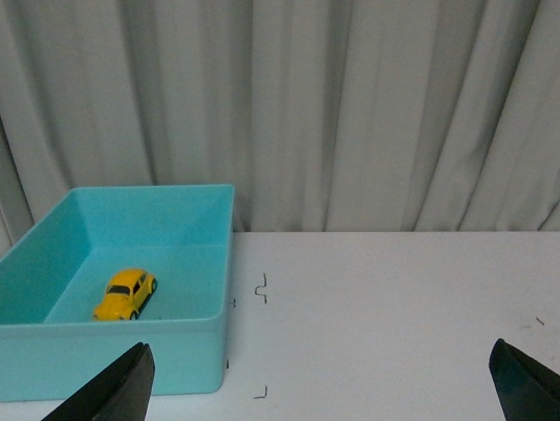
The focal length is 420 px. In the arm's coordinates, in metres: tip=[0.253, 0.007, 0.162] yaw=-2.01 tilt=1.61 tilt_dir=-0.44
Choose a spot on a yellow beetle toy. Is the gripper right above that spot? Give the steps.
Yellow beetle toy: at (125, 293)
Spot straight below the gripper: below the image
Offset right in the image ≈ -0.177 m
Offset up in the image ≈ 0.317 m
Image right, in the arm's axes = (cos(yaw), sin(yaw)) = (cos(-2.01), sin(-2.01)) = (-0.425, -0.905)
Image up, in the arm's axes = (-sin(yaw), cos(yaw)) = (0.905, -0.425)
Move = offset right × image right + offset up × image up = -0.177 × (-0.425, -0.905) + 0.317 × (0.905, -0.425) = (0.362, 0.025) m
New position = tip + move = (0.253, 0.007) + (0.362, 0.025) = (0.615, 0.032) m
Length of the move = √(0.362² + 0.025²) = 0.363 m
Lined up (within 0.02 m)? 0.363 ≥ 0.02, so no
